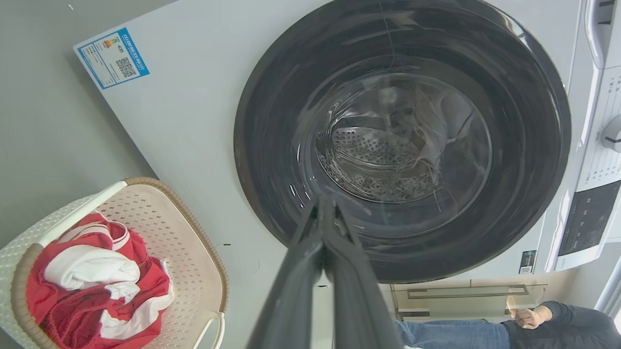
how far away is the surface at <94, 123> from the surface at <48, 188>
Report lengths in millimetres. 135 mm
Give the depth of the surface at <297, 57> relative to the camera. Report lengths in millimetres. 362 mm
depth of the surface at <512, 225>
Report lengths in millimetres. 404 mm
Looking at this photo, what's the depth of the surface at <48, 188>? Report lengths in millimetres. 402 mm
